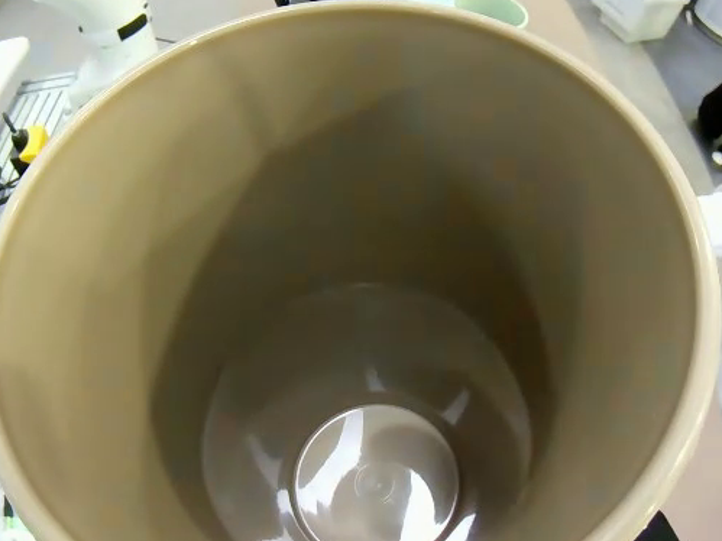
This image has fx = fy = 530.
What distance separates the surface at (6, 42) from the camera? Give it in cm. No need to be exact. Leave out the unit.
92
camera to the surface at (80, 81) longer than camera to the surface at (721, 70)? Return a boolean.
False
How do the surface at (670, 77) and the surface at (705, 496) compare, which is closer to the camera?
surface at (705, 496)
